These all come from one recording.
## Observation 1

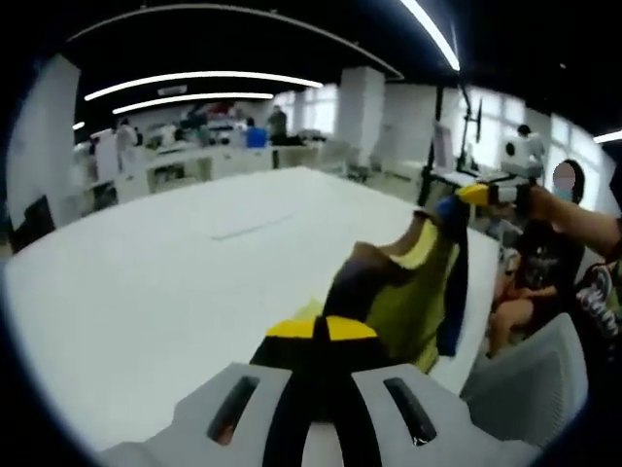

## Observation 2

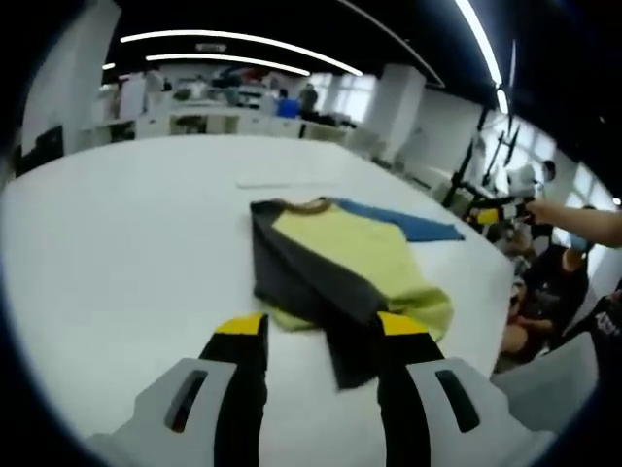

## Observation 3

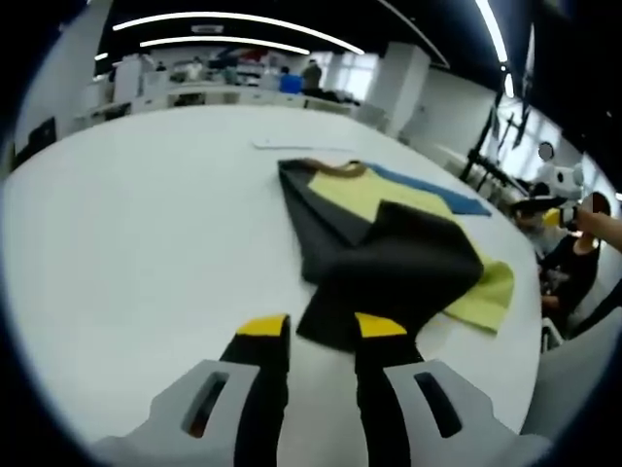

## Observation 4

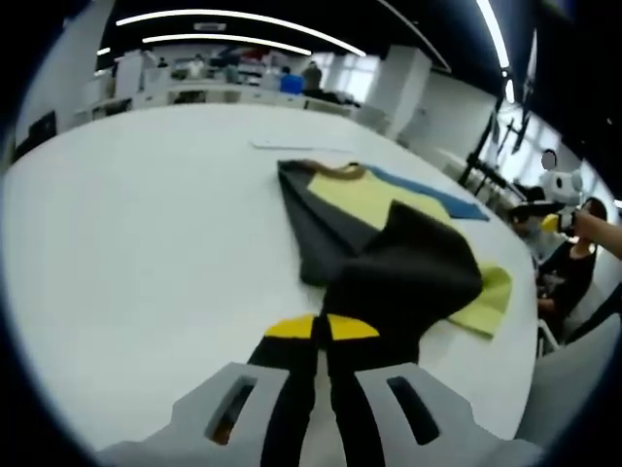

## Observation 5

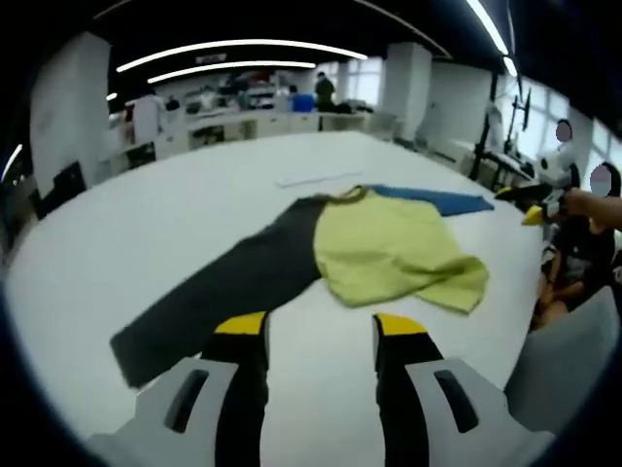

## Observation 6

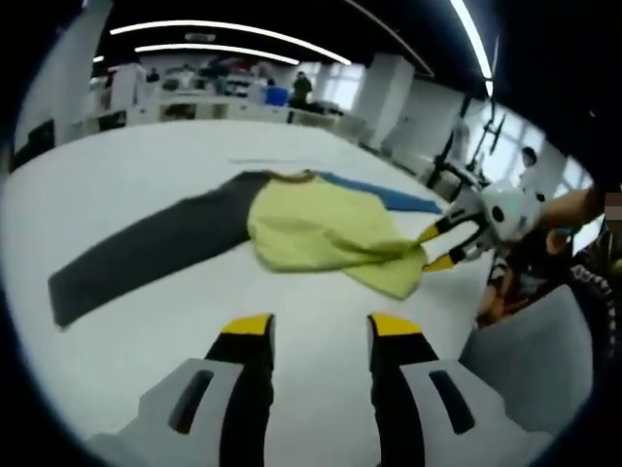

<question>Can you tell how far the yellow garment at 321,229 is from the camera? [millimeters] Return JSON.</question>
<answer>{"estimate_mm": 292}</answer>
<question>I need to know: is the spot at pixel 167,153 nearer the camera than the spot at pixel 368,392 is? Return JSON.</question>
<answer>{"estimate": false}</answer>
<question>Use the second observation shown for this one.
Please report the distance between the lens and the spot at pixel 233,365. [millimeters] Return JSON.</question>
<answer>{"estimate_mm": 61}</answer>
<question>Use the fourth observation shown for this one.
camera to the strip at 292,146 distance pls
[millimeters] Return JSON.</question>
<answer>{"estimate_mm": 397}</answer>
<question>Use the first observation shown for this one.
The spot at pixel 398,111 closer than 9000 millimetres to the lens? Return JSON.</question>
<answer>{"estimate": true}</answer>
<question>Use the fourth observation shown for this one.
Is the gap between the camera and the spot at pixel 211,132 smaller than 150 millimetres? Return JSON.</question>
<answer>{"estimate": false}</answer>
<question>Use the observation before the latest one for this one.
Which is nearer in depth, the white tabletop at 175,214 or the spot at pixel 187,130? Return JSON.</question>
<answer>{"estimate": "white tabletop at 175,214"}</answer>
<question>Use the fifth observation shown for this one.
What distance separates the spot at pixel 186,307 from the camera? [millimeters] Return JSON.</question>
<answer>{"estimate_mm": 206}</answer>
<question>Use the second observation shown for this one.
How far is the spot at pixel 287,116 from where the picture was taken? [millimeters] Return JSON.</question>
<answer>{"estimate_mm": 2377}</answer>
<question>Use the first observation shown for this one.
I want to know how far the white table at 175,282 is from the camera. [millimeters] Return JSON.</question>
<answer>{"estimate_mm": 320}</answer>
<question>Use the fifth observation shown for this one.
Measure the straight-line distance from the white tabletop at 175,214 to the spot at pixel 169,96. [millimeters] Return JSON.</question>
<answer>{"estimate_mm": 6325}</answer>
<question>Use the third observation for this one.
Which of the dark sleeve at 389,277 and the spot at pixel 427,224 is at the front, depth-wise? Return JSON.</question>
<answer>{"estimate": "dark sleeve at 389,277"}</answer>
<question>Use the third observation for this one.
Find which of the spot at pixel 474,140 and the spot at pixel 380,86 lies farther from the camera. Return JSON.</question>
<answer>{"estimate": "spot at pixel 380,86"}</answer>
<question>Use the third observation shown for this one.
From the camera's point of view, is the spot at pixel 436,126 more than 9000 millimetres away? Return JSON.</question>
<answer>{"estimate": false}</answer>
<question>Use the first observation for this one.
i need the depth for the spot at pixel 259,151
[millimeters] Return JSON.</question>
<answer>{"estimate_mm": 2312}</answer>
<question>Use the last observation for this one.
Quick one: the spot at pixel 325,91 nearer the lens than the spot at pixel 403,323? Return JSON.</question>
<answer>{"estimate": false}</answer>
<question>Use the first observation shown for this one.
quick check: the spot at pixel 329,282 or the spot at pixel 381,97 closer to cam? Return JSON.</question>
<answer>{"estimate": "spot at pixel 329,282"}</answer>
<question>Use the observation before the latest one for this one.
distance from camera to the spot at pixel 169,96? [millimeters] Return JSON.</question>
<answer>{"estimate_mm": 3739}</answer>
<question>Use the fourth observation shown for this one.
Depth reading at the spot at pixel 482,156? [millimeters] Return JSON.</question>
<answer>{"estimate_mm": 734}</answer>
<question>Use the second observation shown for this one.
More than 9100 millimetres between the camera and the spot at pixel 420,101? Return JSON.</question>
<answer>{"estimate": false}</answer>
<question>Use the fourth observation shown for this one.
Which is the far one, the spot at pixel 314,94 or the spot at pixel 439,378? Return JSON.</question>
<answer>{"estimate": "spot at pixel 314,94"}</answer>
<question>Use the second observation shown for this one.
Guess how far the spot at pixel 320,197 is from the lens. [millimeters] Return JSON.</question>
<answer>{"estimate_mm": 456}</answer>
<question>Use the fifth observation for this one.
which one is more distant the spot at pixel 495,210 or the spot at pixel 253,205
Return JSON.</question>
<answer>{"estimate": "spot at pixel 495,210"}</answer>
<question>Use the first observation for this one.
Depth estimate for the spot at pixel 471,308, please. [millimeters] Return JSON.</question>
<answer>{"estimate_mm": 301}</answer>
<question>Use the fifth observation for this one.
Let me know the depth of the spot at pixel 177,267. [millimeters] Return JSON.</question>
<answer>{"estimate_mm": 257}</answer>
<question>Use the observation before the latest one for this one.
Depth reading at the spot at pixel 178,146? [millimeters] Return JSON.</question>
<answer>{"estimate_mm": 1620}</answer>
